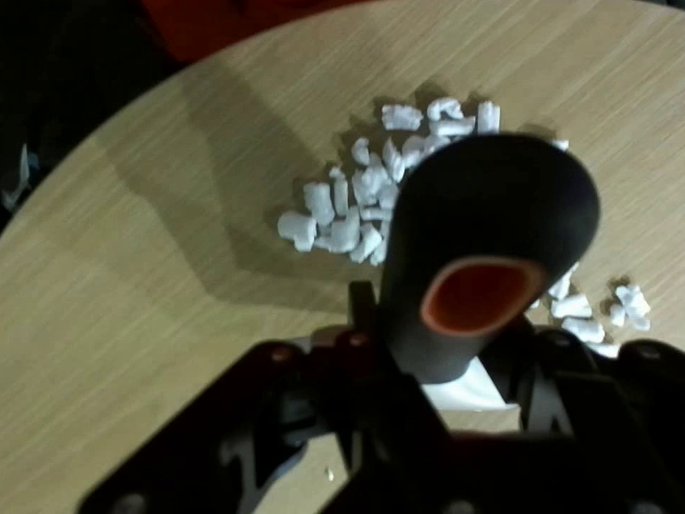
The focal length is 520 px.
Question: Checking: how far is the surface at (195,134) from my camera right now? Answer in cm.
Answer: Around 36.7 centimeters.

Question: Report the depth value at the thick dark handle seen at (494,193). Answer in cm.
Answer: Around 8.7 centimeters.

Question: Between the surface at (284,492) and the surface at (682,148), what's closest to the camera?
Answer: The surface at (682,148).

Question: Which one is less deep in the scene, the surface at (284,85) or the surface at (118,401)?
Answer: The surface at (284,85).

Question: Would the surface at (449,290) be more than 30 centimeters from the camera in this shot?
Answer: No.

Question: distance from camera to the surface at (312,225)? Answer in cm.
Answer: Around 37.3 centimeters.

